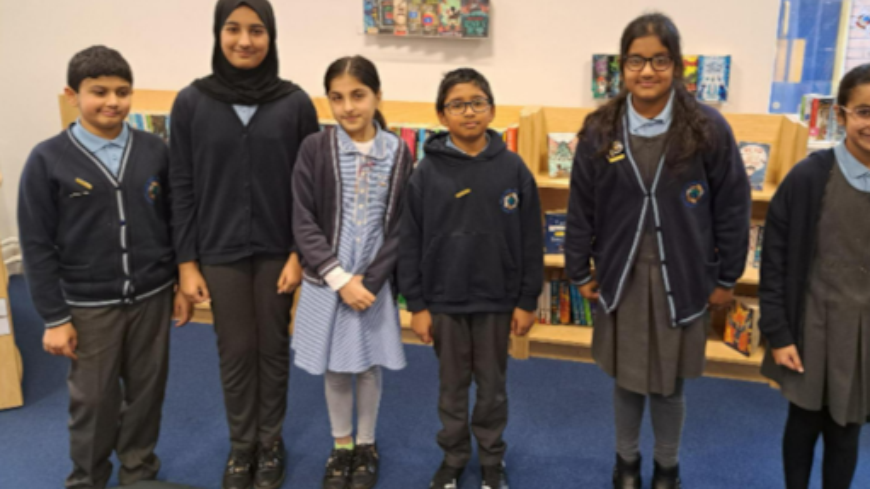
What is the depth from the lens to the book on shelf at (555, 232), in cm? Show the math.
Edge pixels: (555, 211), (555, 254)
Actual size parallel to the image plane ≈ 18.3 cm
Size in the image = 254 − 211 = 43 px
Focal length ≈ 650 px
Distance = focal length × actual size ÷ size in the image = 650 × 18.3 ÷ 43 = 276.6 cm
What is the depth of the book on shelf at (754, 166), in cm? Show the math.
Edge pixels: (754, 141), (754, 190)
Actual size parallel to the image plane ≈ 20.0 cm
Size in the image = 190 − 141 = 49 px
Distance = focal length × actual size ÷ size in the image = 650 × 20.0 ÷ 49 = 265.3 cm
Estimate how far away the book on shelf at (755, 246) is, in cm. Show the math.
Edge pixels: (757, 222), (753, 268)
Actual size parallel to the image plane ≈ 19.1 cm
Size in the image = √((757 − 753)² + (268 − 222)²) = 46 px
Distance = focal length × actual size ÷ size in the image = 650 × 19.1 ÷ 46 = 269.9 cm
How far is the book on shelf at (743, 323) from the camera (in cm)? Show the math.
Edge pixels: (746, 299), (738, 352)
Actual size parallel to the image plane ≈ 22.3 cm
Size in the image = √((746 − 738)² + (352 − 299)²) = 54 px
Distance = focal length × actual size ÷ size in the image = 650 × 22.3 ÷ 54 = 268.4 cm
